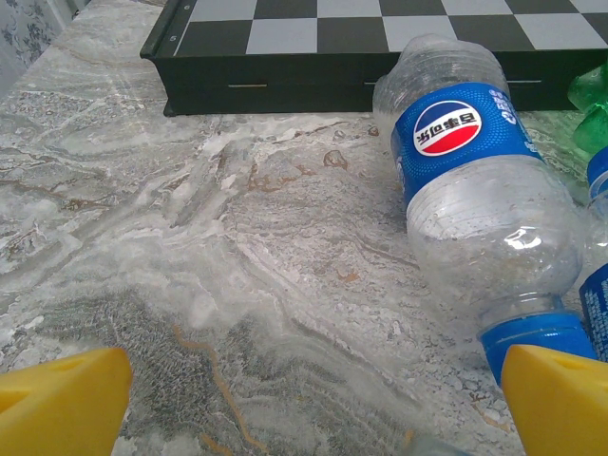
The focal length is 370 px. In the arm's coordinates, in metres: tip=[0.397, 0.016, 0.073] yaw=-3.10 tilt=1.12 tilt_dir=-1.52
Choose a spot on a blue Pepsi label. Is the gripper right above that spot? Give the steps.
Blue Pepsi label: pixel (465, 133)
Spot straight below the gripper: (315, 417)
Gap right in the picture ≈ 0.058 m
Gap up in the picture ≈ 0.087 m
Picture right, in the arm's axes = (cos(yaw), sin(yaw)) = (cos(-3.10), sin(-3.10)) = (-0.999, -0.042)
Picture up, in the arm's axes = (-sin(yaw), cos(yaw)) = (0.042, -0.999)
Move = gap right × picture right + gap up × picture up = 0.058 × (-0.999, -0.042) + 0.087 × (0.042, -0.999) = (-0.054, -0.089) m
Goal = tip + move = (0.397, 0.016) + (-0.054, -0.089) = (0.343, -0.073) m
Distance to move = √((-0.054)² + (-0.089)²) = 0.104 m
Lined up (within 0.02 m)? 0.104 ≥ 0.02, so no
